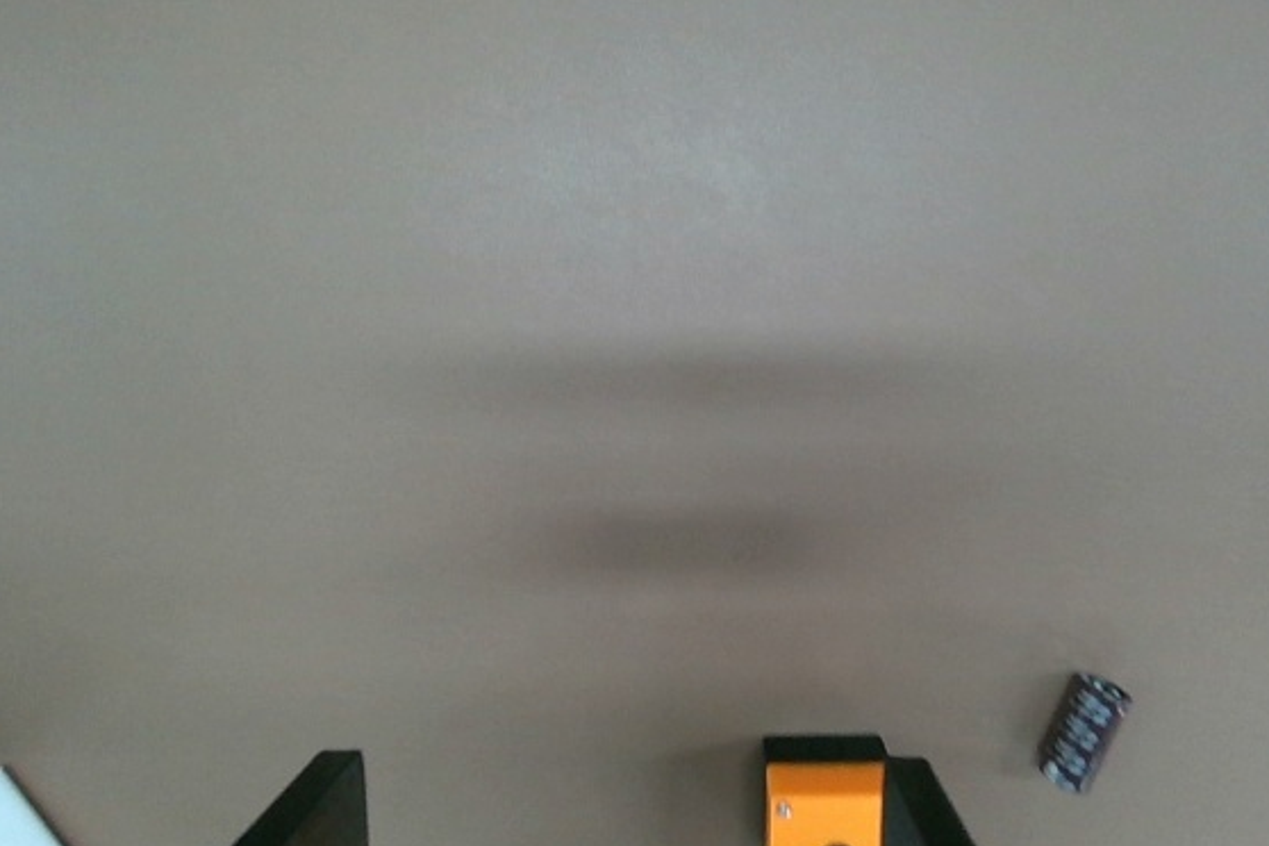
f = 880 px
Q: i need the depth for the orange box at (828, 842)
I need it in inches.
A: 18.4 inches, roughly.
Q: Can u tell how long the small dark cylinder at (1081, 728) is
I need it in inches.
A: My estimate is 2.6 inches.
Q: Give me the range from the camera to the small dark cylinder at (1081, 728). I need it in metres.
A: I'd say 0.498 metres.
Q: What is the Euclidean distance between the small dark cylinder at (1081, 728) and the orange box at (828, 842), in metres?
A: 0.160 metres or so.
